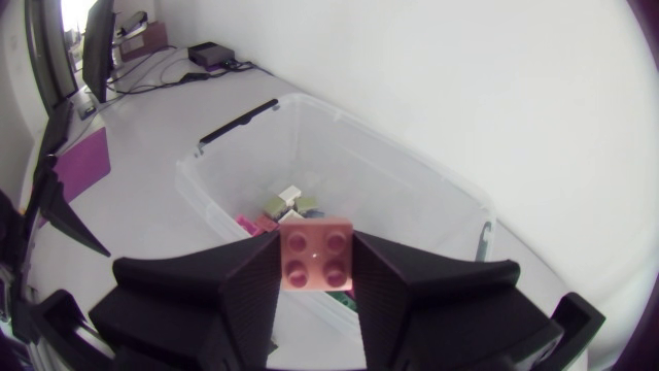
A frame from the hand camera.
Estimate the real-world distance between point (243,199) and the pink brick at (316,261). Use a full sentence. distance from point (243,199) to the pink brick at (316,261) is roughly 22.6 cm
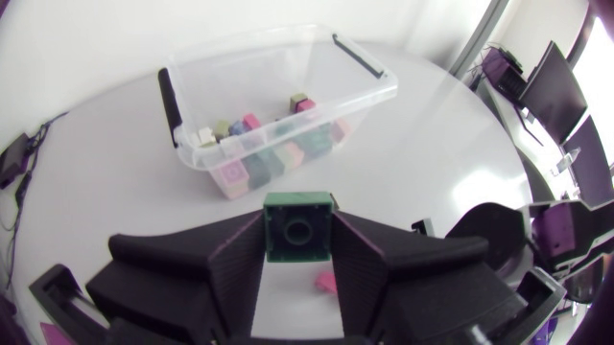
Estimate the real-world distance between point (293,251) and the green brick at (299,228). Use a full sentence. distance from point (293,251) to the green brick at (299,228) is roughly 1.3 cm
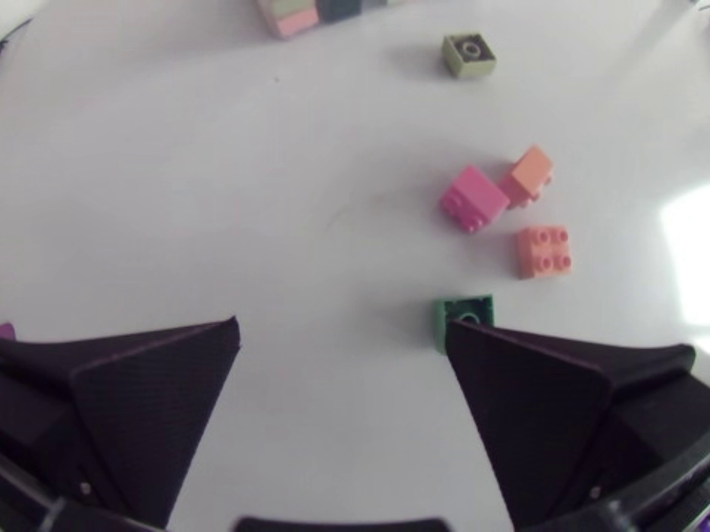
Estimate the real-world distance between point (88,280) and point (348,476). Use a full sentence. distance from point (88,280) to point (348,476) is roughly 23.9 cm
